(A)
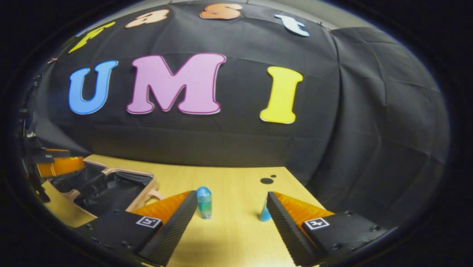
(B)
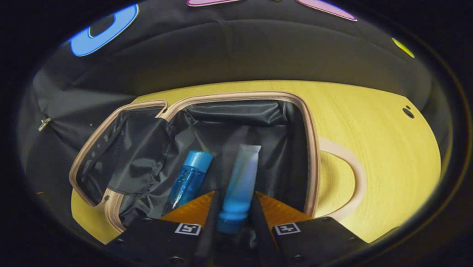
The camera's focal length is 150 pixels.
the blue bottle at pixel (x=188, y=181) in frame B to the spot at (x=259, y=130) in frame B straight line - 14.0 centimetres
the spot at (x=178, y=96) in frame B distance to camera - 36.3 centimetres
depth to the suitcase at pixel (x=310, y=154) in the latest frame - 13.1 centimetres
